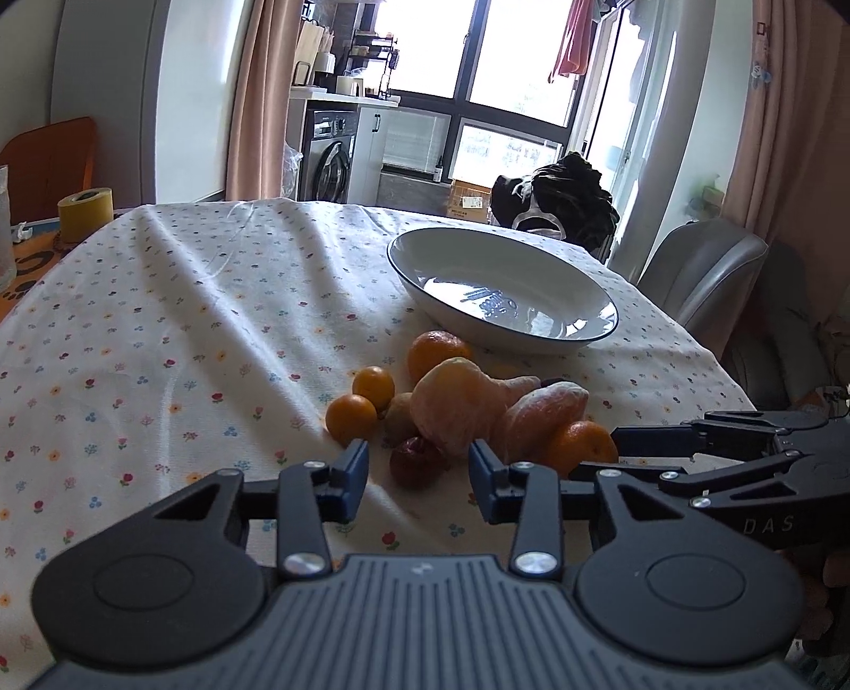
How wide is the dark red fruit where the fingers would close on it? 0.026 metres
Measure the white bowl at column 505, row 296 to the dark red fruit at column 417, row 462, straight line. 0.229 metres
